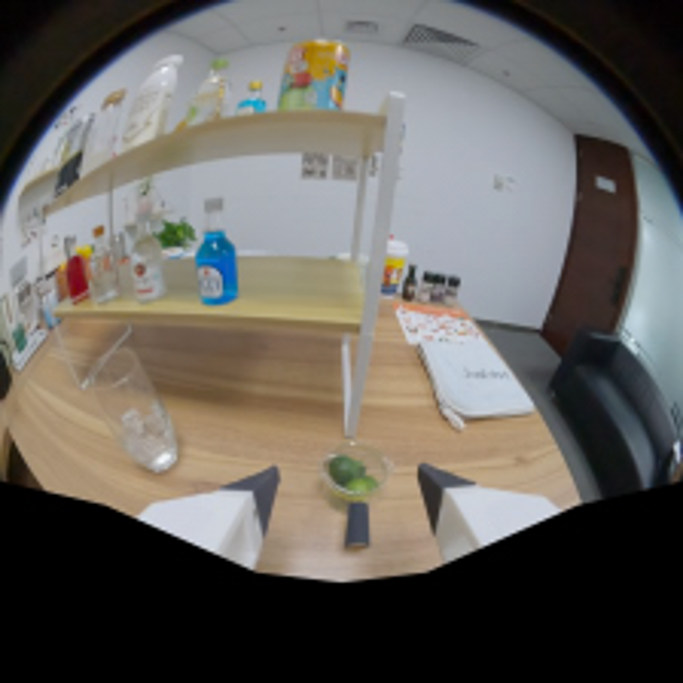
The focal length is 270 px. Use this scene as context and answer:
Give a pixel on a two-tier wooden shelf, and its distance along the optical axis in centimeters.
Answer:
(260,291), 26.7 centimeters

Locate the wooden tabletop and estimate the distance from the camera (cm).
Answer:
[275,419], 32.5 cm

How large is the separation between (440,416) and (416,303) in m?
0.396

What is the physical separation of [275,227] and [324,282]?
1.824 metres

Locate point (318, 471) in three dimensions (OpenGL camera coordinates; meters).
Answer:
(-0.025, -0.141, -0.270)

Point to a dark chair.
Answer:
(617, 413)

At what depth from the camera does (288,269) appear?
331 millimetres

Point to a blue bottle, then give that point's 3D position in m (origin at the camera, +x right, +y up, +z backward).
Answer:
(214, 269), at (-0.112, 0.065, -0.210)

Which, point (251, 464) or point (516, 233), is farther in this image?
point (516, 233)

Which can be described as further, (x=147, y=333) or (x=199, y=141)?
(x=147, y=333)

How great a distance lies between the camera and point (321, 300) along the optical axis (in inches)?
10.16

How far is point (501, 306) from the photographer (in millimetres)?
2226

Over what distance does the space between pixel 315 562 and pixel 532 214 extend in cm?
268.3

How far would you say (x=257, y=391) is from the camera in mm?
363

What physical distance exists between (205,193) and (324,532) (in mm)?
2261

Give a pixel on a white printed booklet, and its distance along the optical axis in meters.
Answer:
(471,370), 0.418 meters

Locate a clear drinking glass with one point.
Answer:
[132, 410]

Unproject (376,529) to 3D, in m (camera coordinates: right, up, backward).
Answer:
(0.034, -0.183, -0.214)

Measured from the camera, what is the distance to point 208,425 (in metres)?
0.299

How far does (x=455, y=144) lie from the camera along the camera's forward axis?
1462mm

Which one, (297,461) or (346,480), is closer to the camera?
(346,480)

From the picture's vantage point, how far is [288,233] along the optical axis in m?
1.893

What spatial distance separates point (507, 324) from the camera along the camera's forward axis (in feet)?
7.614
